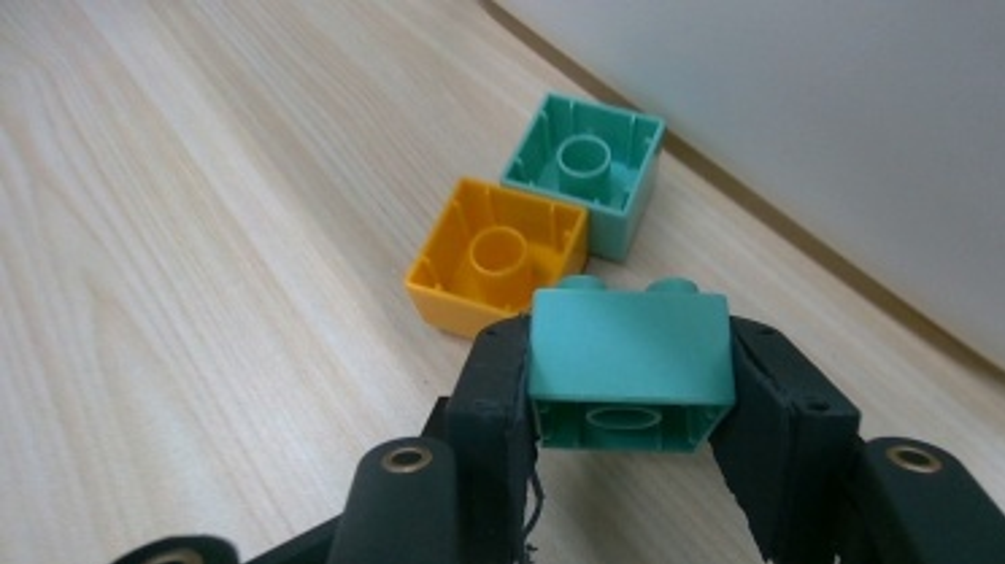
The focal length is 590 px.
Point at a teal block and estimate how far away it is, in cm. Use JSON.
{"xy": [630, 349], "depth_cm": 9.0}
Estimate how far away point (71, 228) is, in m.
0.16
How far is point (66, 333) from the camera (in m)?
0.15
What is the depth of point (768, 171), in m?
0.14
